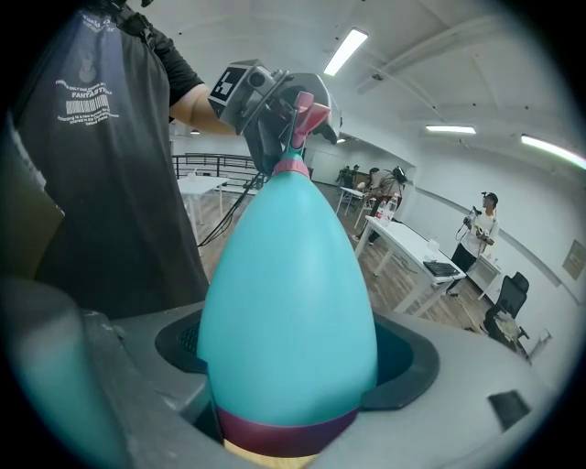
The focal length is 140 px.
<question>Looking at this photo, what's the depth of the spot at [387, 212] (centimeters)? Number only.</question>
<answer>132</answer>
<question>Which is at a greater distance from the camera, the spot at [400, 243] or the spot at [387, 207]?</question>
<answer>spot at [387, 207]</answer>
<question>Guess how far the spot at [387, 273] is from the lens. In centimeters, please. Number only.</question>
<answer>221</answer>
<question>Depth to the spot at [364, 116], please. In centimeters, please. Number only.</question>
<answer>349</answer>
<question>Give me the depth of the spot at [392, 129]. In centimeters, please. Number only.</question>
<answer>364</answer>
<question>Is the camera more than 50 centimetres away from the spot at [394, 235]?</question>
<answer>Yep.</answer>
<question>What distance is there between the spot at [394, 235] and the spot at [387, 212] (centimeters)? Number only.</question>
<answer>28</answer>
